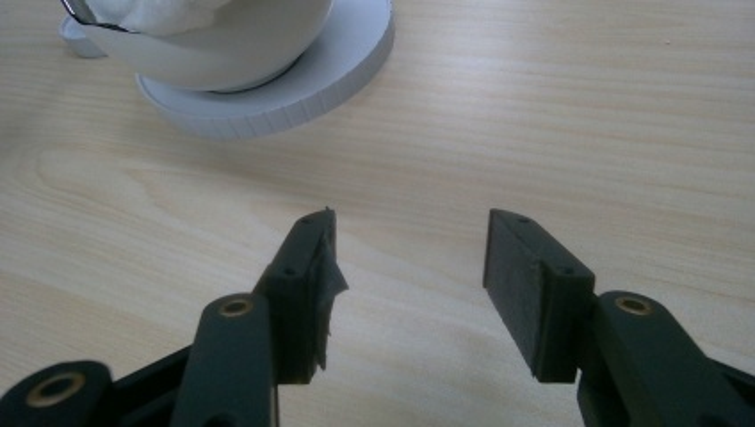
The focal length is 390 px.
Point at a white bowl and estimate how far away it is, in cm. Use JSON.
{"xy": [227, 57], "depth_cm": 17.3}
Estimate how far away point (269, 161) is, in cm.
20.4
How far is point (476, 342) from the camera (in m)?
0.143
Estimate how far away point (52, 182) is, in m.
0.220
